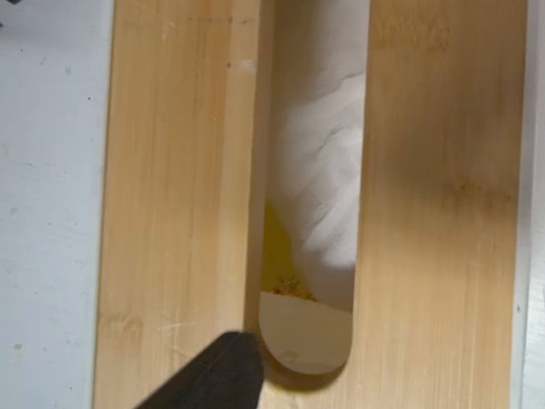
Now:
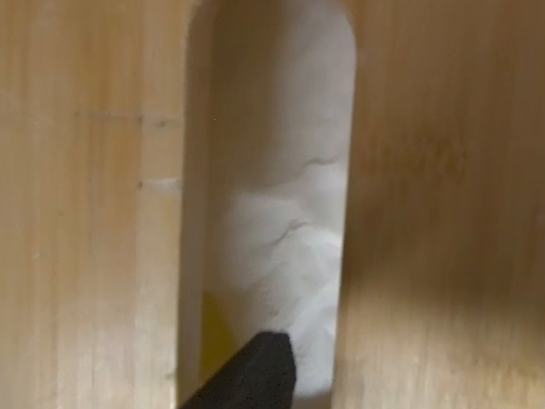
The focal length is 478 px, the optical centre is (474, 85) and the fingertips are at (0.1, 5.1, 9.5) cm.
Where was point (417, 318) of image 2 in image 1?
[417, 161]
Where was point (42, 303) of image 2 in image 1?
[161, 156]
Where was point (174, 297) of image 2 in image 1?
[249, 154]
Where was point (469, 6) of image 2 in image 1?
out of view
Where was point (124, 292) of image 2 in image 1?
[215, 146]
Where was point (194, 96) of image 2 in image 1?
[266, 5]
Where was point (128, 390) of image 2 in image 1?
[210, 228]
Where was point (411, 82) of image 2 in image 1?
out of view
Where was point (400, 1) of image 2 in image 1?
out of view
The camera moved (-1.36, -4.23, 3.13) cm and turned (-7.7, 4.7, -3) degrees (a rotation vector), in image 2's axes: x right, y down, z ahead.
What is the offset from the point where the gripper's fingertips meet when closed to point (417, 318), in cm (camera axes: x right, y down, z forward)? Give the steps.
Same point in image 1: (417, 161)
Lens distortion: small
With the camera's turn undone = (417, 161) rotated by (7.7, -4.7, 3) degrees = (375, 93)
Shift in y = 93 - 318 = -225 px
Pixels from centre = 93 - 85 = 8 px
Depth = (focal length × move down - pixels from centre × move ahead) / shift = (478 × (-4.23) - 8 × 3.13) / (-225) = (-2021.94 - 25.04) / (-225) = -2046.98 / (-225) = 9.1 cm
Right of the camera ≈ -1.1 cm
Down from the camera ≈ 4.1 cm
From the fingertips = (right, down, depth) - fingertips = (-1.1, 4.1, 9.1) - (0.1, 5.1, 9.5) = (-1.2, -1.0, -0.4) cm
Between the fingers? maybe
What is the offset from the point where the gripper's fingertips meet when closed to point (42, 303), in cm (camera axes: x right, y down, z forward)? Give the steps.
Same point in image 1: (161, 156)
Lens distortion: small
With the camera's turn undone = (161, 156) rotated by (7.7, -4.7, 3) degrees = (103, 75)
Shift in y = 75 - 303 = -228 px
Pixels from centre = 75 - 85 = -10 px
Depth = (focal length × move down - pixels from centre × move ahead) / shift = (478 × (-4.23) - (-10) × 3.13) / (-228) = (-2021.94 - (-31.3)) / (-228) = -1990.64 / (-228) = 8.7 cm
Right of the camera ≈ -7.9 cm
Down from the camera ≈ 3.7 cm
From the fingertips = (right, down, depth) - fingertips = (-7.9, 3.7, 8.7) - (0.1, 5.1, 9.5) = (-8.0, -1.4, -0.8) cm
Between the fingers? no
